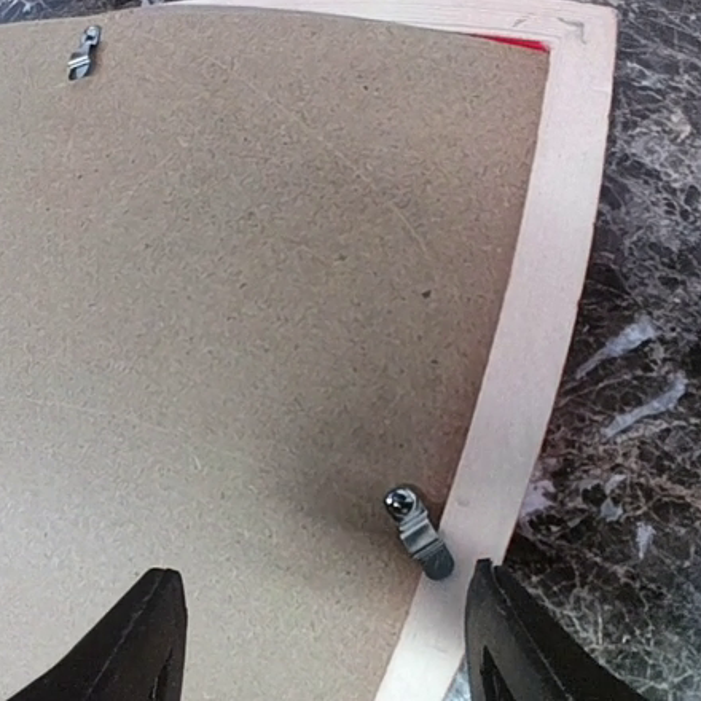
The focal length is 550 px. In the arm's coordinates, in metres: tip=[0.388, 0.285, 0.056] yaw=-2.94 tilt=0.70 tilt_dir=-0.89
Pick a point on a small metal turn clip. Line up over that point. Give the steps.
Small metal turn clip: at (80, 62)
Spot straight below the gripper: (381, 549)
Offset right in the image: about -0.121 m
Offset up in the image: about 0.174 m
Image right, in the arm's axes = (cos(yaw), sin(yaw)) = (cos(-2.94), sin(-2.94)) = (-0.980, -0.200)
Image up, in the arm's axes = (-sin(yaw), cos(yaw)) = (0.200, -0.980)
Move = offset right * image right + offset up * image up = -0.121 * (-0.980, -0.200) + 0.174 * (0.200, -0.980) = (0.153, -0.146) m
New position = tip + move = (0.388, 0.285) + (0.153, -0.146) = (0.541, 0.139) m
Length of the move = sqrt(0.153^2 + (-0.146)^2) = 0.211 m
Lined up before moving (within 0.02 m)? 0.211 >= 0.02, so no
